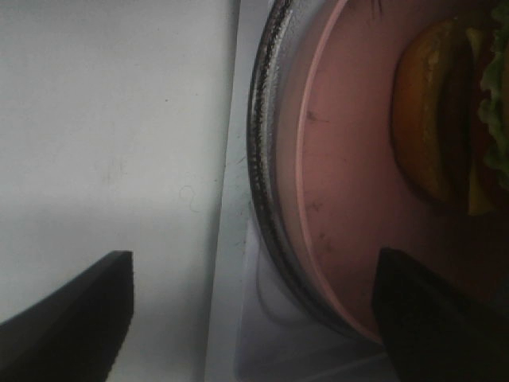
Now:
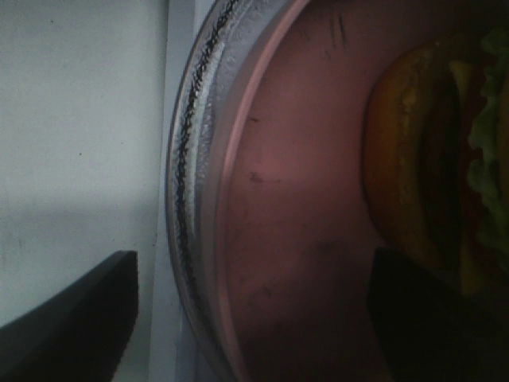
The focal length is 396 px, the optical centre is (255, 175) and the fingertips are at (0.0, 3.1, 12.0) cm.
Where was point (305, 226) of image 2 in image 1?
[346, 160]
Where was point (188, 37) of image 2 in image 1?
out of view
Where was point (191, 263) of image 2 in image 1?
[263, 180]
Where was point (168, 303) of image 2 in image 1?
[237, 213]
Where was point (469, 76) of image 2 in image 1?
[484, 38]
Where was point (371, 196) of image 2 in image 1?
[398, 140]
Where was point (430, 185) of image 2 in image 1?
[449, 126]
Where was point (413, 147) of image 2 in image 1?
[436, 97]
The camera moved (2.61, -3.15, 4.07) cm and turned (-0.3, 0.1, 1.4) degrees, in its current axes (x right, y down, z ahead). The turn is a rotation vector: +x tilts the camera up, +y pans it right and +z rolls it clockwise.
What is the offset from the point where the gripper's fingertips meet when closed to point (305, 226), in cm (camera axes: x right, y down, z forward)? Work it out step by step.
In image 1: (346, 160)
Lens distortion: small
With the camera's turn undone = (346, 160) rotated by (0.3, -0.1, -1.4) degrees = (345, 156)
Disparity in y = 156 - 226 = -70 px
Pixels from centre = 156 - 175 = -19 px
Depth = (focal length * move down - pixels from centre * move ahead) / disparity = (396 * (-3.15) - (-19) * 4.07) / (-70) = (-1247.4 - (-77.33)) / (-70) = -1170.07 / (-70) = 16.7 cm
Right of the camera = (x - centre x) * depth / focal length = (305 - 255) * 16.7 / 396 = 2.1 cm
Down from the camera = (y - centre y) * depth / focal length = (226 - 175) * 16.7 / 396 = 2.2 cm
Offset = (right, down, depth) - fingertips = (2.1, 2.2, 16.7) - (0.0, 3.1, 12.0) = (2.1, -0.9, 4.7) cm
Between the fingers? no
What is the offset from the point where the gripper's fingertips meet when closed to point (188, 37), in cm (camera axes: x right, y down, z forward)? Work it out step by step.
In image 1: out of view, so can't triangulate
Estimated depth: about 14.4 cm
Right of the camera = (x - centre x) * depth / focal length = (188 - 255) * 14.4 / 396 = -2.4 cm
Down from the camera = (y - centre y) * depth / focal length = (37 - 175) * 14.4 / 396 = -5.0 cm
Offset = (right, down, depth) - fingertips = (-2.4, -5.0, 14.4) - (0.0, 3.1, 12.0) = (-2.4, -8.1, 2.4) cm
Between the fingers? no
